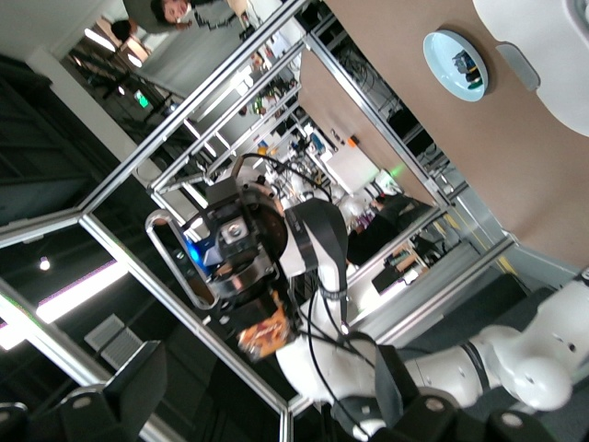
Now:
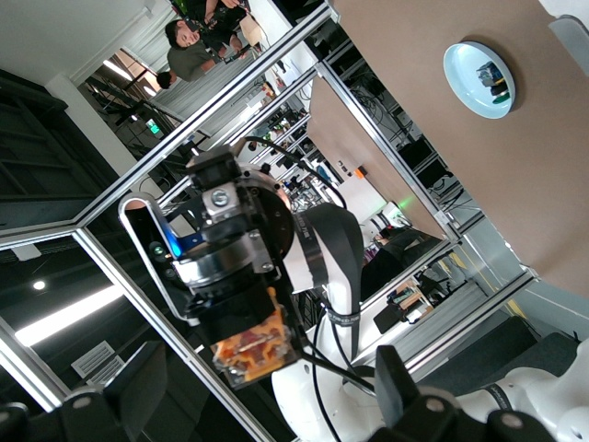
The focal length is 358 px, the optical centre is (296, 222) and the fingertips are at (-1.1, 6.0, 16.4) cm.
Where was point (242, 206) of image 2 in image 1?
[250, 234]
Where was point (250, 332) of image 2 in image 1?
[263, 324]
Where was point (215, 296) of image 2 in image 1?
[237, 303]
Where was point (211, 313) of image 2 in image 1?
[235, 313]
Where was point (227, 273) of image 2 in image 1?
[245, 288]
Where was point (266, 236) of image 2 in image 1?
[266, 244]
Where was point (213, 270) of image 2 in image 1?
[235, 287]
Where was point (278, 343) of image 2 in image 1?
[281, 329]
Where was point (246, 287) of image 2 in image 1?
[258, 295]
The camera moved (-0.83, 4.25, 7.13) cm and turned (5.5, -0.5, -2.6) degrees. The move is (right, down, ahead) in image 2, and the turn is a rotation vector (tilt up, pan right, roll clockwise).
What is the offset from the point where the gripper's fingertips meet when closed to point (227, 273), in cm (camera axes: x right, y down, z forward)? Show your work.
In image 1: (245, 288)
Lens distortion: small
With the camera's turn undone = (245, 288) rotated by (-5.5, 0.5, 2.6) degrees = (243, 322)
Shift in y = 322 - 273 = 49 px
Pixels from centre = 322 - 222 = 100 px
Depth = (focal length * move down - pixels from centre * move ahead) / shift = (358 * 4.25 - 100 * 7.13) / 49 = (1521.5 - 713) / 49 = 808.5 / 49 = 16.5 cm
Right of the camera = (x - centre x) * depth / focal length = (227 - 296) * 16.5 / 358 = -3.2 cm
Down from the camera = (y - centre y) * depth / focal length = (273 - 222) * 16.5 / 358 = 2.4 cm
From the fingertips = (right, down, depth) - fingertips = (-3.2, 2.4, 16.5) - (-1.1, 6.0, 16.4) = (-2.1, -3.6, 0.1) cm
Between the fingers? no
